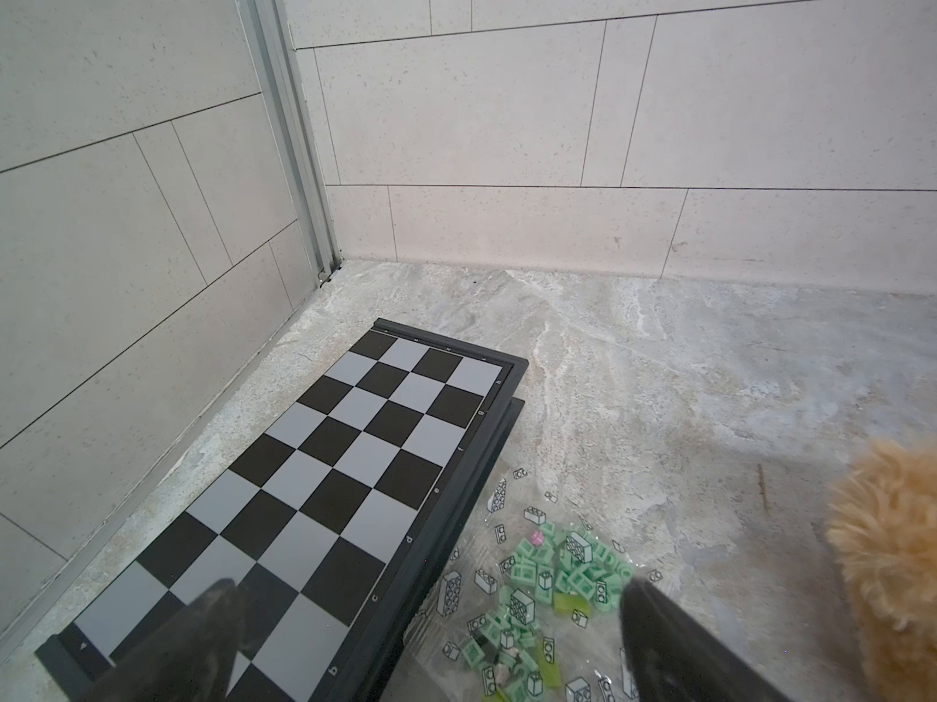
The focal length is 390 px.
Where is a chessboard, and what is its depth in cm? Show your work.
Position in the image: (328, 520)
Edge pixels: (233, 462), (401, 635)
Span in the image = √((401 − 233)² + (635 − 462)²) = 241 px
Real span ≈ 12.6 cm
Distance from the camera = focal length × real span ÷ span in the image = 390 × 12.6 ÷ 241 = 20.4 cm
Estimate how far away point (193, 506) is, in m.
0.207
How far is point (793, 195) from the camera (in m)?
0.354
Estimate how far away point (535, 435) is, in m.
0.269
